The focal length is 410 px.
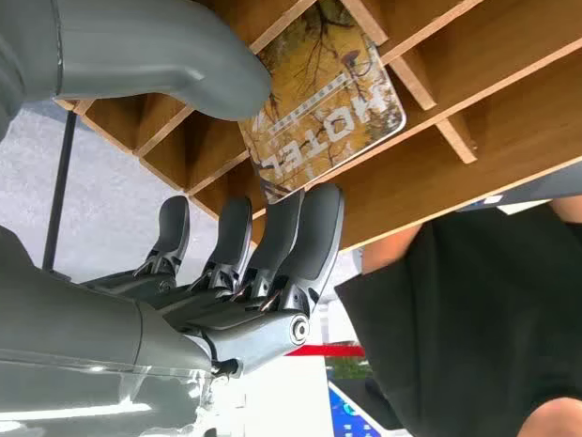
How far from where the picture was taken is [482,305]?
0.657 meters

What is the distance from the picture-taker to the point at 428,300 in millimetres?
690

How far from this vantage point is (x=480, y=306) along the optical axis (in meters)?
0.658

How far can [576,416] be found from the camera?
0.542m

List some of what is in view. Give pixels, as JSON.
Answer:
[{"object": "card", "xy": [327, 108]}]

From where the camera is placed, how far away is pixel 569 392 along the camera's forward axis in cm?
58.0
